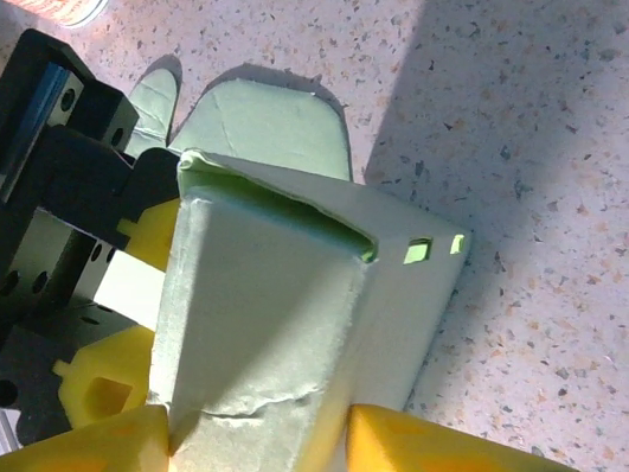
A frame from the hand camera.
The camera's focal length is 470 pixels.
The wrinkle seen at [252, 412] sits 11mm from the gripper's fingertips.
